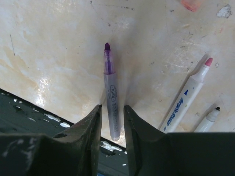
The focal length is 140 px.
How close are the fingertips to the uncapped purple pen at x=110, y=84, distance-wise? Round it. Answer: 0.03 metres.
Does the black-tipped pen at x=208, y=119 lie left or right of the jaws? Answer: Right.
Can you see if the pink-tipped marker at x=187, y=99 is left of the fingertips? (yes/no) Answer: No.
